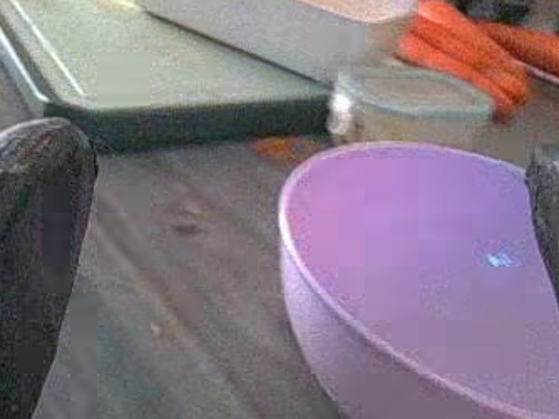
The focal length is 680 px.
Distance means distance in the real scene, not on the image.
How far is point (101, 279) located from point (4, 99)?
159 mm

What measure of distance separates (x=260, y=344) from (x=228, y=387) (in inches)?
0.91

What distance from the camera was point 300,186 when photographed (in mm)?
221

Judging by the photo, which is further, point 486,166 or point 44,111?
point 44,111

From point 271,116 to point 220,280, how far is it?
148 millimetres

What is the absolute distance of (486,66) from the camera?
19.80 inches

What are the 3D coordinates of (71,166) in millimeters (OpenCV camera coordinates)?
(-28, -6, 90)

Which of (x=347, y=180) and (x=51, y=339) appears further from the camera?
(x=347, y=180)

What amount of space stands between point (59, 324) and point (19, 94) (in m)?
0.314

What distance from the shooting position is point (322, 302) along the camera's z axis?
165 millimetres

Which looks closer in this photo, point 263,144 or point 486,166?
point 486,166

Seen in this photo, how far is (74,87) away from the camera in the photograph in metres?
0.342

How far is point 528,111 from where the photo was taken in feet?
1.666

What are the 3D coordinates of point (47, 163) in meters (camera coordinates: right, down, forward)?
(-0.029, -0.006, 0.083)

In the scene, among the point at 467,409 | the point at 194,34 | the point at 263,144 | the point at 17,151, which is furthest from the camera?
the point at 194,34

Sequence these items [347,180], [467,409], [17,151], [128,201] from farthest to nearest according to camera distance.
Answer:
[128,201] > [347,180] > [467,409] > [17,151]

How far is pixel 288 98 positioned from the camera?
0.392 metres

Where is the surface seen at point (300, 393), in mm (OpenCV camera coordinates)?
(6, 57, 225)

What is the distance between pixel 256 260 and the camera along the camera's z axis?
0.281 meters

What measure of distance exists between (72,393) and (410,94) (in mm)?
235

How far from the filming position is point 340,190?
0.793 ft

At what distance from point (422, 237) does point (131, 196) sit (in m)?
0.129

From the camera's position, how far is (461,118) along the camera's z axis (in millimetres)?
375
